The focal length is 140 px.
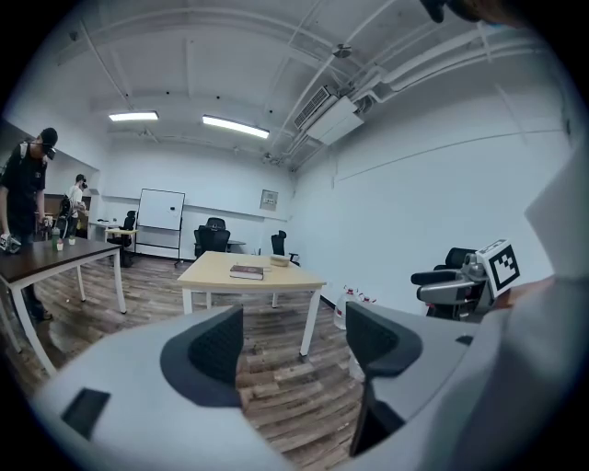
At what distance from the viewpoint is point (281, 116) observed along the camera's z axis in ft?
7.320

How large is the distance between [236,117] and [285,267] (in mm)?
3086

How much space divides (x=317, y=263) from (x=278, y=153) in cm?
293.2

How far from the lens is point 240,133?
8.812 ft

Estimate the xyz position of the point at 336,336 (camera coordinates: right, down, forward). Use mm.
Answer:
(473, 1146, 1359)

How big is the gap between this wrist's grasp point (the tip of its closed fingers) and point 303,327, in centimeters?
172.7

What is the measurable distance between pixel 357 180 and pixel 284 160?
7.887 feet

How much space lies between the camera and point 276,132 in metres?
2.547

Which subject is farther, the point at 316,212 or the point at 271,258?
the point at 316,212

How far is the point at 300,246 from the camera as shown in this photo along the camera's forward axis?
3197 mm

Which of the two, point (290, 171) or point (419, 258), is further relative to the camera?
point (290, 171)

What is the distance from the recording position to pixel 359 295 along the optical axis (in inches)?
58.03

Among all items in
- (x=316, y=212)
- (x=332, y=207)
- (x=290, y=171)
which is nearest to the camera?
(x=332, y=207)

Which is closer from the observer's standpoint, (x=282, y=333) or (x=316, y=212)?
(x=282, y=333)

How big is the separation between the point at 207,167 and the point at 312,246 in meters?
3.253

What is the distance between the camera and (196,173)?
2.879 metres

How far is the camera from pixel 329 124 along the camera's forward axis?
1775 mm

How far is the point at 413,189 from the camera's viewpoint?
3.809 feet

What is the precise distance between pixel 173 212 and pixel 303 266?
3284 mm

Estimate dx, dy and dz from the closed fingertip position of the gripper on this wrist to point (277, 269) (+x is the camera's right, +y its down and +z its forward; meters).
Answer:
(-0.169, 0.242, 1.128)

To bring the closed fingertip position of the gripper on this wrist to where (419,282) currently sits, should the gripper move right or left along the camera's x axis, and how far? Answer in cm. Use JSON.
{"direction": "right", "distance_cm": 25.9}

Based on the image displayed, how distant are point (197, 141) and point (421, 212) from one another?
4575mm

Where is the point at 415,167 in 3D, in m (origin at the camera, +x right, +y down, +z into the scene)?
(1.299, -0.746, 1.126)

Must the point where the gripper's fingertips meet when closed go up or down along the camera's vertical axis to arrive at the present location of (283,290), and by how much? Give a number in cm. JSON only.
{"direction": "down", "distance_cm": 30.5}

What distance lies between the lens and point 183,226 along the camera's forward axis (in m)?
2.930

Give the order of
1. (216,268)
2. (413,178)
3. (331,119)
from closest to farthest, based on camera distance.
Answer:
(216,268) < (413,178) < (331,119)

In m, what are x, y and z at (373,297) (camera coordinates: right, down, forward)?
(0.944, 0.739, 1.472)
